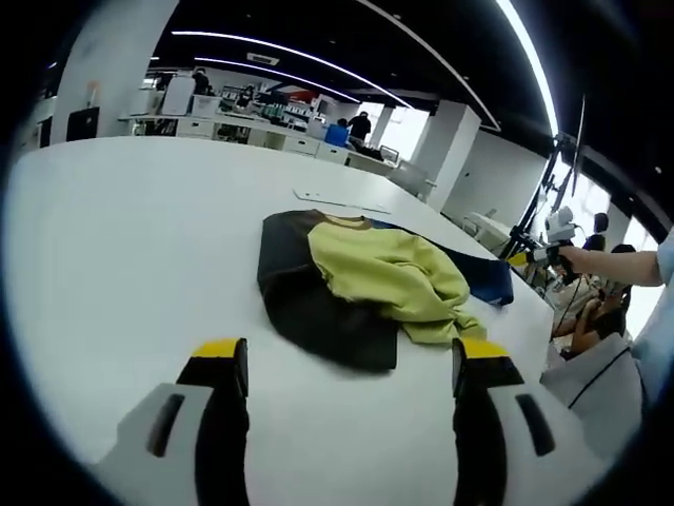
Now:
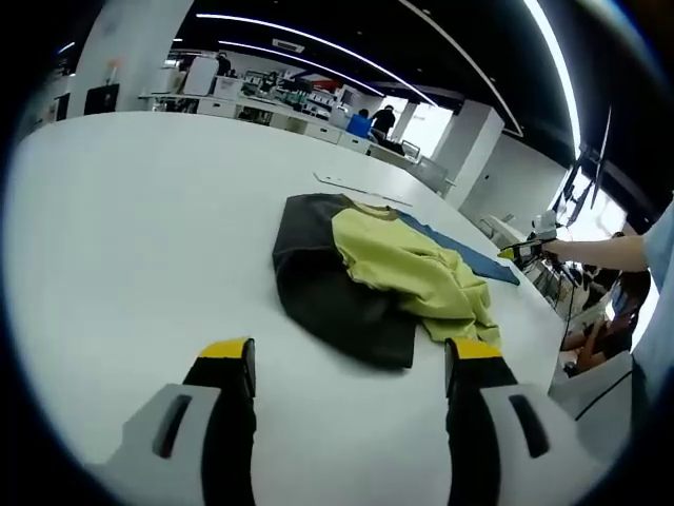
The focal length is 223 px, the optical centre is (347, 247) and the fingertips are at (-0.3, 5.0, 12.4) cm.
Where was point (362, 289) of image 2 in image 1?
[341, 302]
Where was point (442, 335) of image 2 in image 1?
[422, 337]
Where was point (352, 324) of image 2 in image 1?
[336, 333]
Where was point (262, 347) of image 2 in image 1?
[254, 359]
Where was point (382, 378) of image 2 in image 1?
[368, 381]
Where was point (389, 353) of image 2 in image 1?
[373, 357]
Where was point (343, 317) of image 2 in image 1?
[327, 329]
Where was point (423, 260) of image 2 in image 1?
[398, 268]
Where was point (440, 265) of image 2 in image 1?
[415, 270]
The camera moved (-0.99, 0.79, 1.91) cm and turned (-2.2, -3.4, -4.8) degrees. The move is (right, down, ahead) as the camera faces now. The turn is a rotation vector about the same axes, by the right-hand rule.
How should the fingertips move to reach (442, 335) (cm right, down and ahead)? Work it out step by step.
In image 1: (422, 337)
Lens distortion: too large to triangulate
Depth by eye ≈ 21.0 cm
Right of the camera ≈ 10.3 cm
Down from the camera ≈ 9.4 cm
From the fingertips = (right, down, depth) − fingertips = (10.3, 9.4, 21.0) − (-0.3, 5.0, 12.4) = (10.6, 4.4, 8.6) cm
Between the fingers? no
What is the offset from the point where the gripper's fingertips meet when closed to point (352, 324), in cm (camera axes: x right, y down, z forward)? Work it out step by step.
In image 1: (336, 333)
Lens distortion: too large to triangulate
Depth by eye ≈ 18.1 cm
Right of the camera ≈ 0.4 cm
Down from the camera ≈ 6.5 cm
From the fingertips = (right, down, depth) − fingertips = (0.4, 6.5, 18.1) − (-0.3, 5.0, 12.4) = (0.7, 1.5, 5.7) cm
Between the fingers? no
